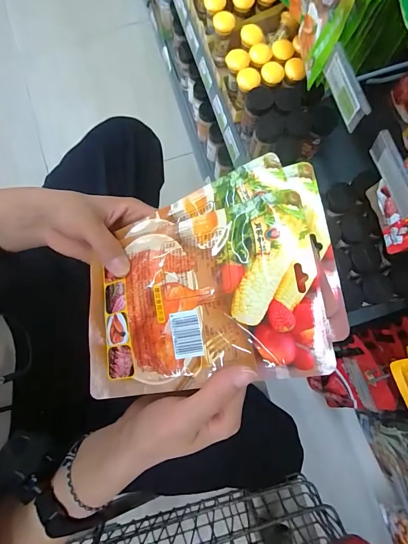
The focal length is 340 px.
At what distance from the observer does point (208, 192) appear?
26.3 cm

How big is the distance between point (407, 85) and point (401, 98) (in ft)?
0.07

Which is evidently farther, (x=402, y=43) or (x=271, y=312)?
(x=402, y=43)

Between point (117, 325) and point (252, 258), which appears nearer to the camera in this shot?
point (252, 258)

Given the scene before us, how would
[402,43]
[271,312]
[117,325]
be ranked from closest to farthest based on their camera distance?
[271,312], [117,325], [402,43]

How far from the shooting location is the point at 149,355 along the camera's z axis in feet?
0.82

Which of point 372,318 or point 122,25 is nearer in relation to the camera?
point 372,318

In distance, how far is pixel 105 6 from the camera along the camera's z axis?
1345mm

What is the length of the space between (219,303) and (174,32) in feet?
3.37

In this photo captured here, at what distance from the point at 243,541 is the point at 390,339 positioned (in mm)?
461

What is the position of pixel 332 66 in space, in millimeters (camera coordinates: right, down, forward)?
(163, -262, 431)

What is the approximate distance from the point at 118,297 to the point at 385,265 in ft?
1.76

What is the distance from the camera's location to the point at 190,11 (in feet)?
2.71

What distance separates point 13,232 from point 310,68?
555 mm

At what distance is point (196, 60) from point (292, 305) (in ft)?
2.77

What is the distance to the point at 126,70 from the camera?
1419mm

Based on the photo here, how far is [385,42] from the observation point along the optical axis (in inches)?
21.03

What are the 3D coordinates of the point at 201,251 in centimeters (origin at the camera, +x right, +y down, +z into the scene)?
(-0.2, -1.4, 24.5)

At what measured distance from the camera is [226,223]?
245 mm

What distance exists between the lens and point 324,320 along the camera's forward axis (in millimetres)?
214

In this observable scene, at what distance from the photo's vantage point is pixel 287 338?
0.22 m

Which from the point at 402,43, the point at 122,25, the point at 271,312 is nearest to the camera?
the point at 271,312

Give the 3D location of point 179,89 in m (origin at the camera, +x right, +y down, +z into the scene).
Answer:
(-0.072, -0.547, 1.018)
